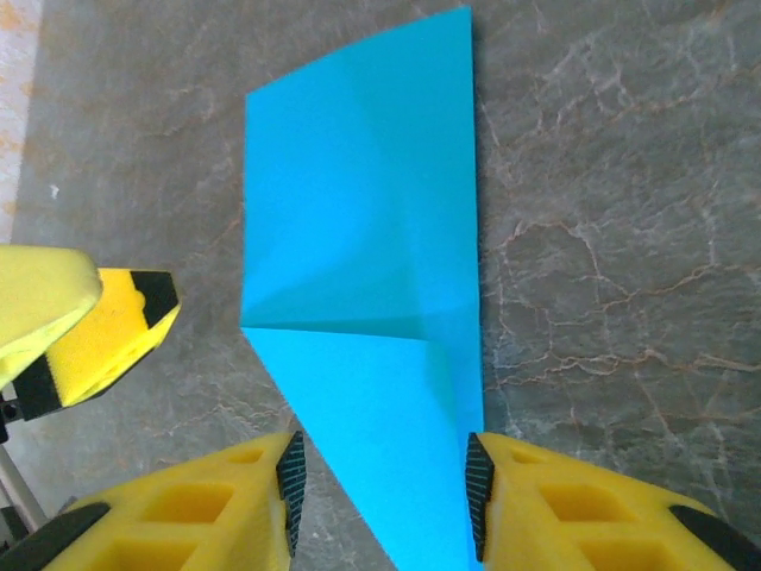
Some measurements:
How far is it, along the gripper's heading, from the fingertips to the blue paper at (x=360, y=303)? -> 0.065 m
